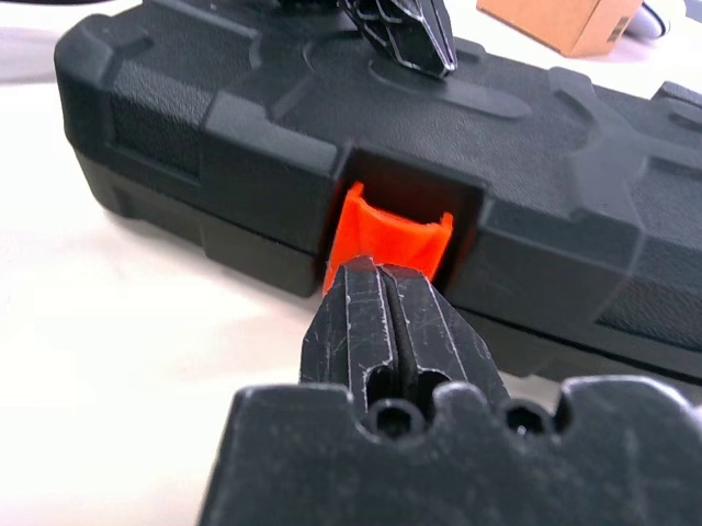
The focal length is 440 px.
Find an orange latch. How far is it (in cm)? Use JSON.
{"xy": [393, 240], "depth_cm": 11.6}
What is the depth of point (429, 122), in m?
0.13
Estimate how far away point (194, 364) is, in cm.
13.4
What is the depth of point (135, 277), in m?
0.15
